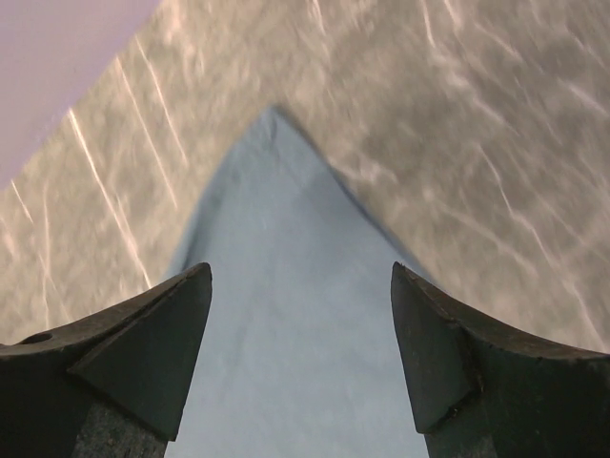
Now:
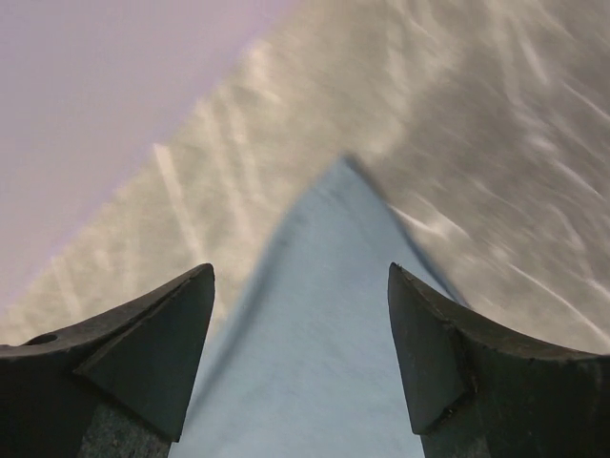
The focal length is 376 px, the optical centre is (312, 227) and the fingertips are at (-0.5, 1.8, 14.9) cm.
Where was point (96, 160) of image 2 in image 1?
out of view
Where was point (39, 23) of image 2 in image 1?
out of view
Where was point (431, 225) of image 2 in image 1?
[361, 172]
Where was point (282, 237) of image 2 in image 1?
[214, 197]
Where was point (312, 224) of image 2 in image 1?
[246, 181]
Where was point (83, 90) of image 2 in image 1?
out of view
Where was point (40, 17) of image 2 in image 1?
out of view
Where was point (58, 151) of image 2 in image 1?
out of view
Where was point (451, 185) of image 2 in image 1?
[377, 130]
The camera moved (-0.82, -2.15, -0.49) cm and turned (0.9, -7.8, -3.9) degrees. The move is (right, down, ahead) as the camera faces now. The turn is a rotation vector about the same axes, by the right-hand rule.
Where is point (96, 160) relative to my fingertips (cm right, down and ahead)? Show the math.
In image 1: out of view, so can't triangulate
Depth ≈ 26.0 cm
Right of the camera ≈ -15.1 cm
Down from the camera ≈ -4.6 cm
From the fingertips = (right, down, depth) − fingertips = (-15.1, -4.6, 26.0) − (-0.5, 1.8, 14.9) = (-14.6, -6.4, 11.1) cm
Between the fingers? no
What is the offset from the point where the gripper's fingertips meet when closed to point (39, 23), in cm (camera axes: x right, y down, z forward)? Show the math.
In image 1: out of view, so can't triangulate
Depth ≈ 22.7 cm
Right of the camera ≈ -16.7 cm
Down from the camera ≈ -12.4 cm
From the fingertips = (right, down, depth) − fingertips = (-16.7, -12.4, 22.7) − (-0.5, 1.8, 14.9) = (-16.2, -14.2, 7.8) cm
Between the fingers? no
